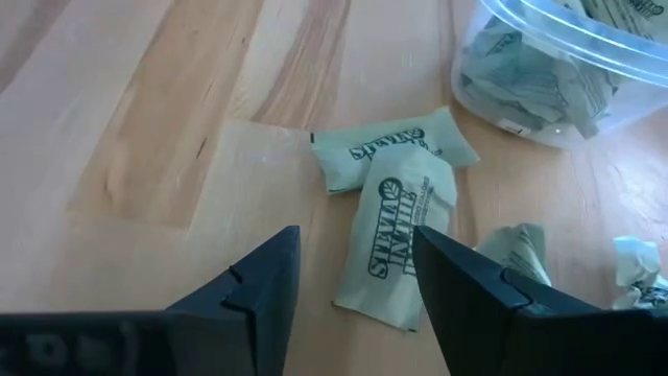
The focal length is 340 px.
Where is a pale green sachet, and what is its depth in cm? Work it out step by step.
Location: (409, 192)
Endpoints: (372, 316), (423, 148)
Apparent size = √((423 − 372)² + (316 − 148)²) = 176 px
Actual size ≈ 6.3 cm
Distance from the camera = focal length × actual size ÷ apparent size = 340 × 6.3 ÷ 176 = 12.2 cm
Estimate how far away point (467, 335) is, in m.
0.075
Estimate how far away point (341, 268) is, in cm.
11.6
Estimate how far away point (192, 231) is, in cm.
11.6
